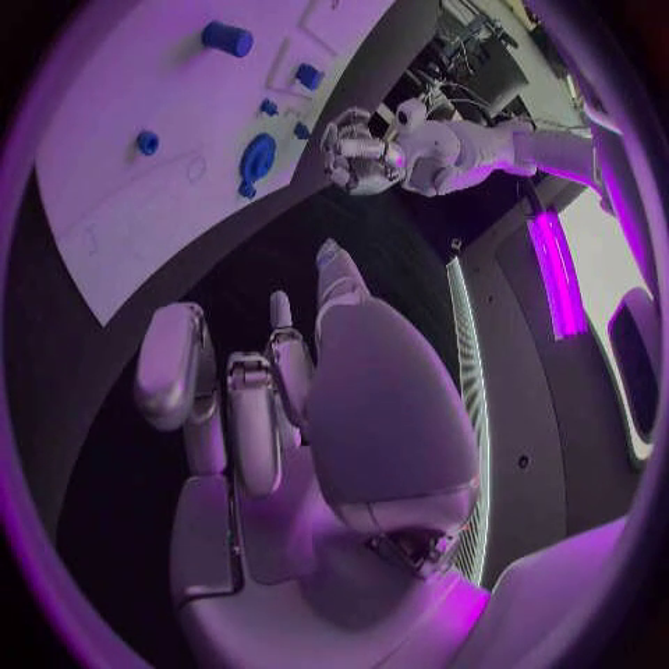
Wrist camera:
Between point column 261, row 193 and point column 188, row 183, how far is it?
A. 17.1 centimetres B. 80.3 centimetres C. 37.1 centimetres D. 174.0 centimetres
A
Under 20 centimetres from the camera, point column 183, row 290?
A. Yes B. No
B
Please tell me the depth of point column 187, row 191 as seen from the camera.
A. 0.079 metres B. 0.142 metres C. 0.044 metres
B
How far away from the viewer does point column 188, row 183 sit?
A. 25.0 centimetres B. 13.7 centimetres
B
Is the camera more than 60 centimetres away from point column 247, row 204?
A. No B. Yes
A
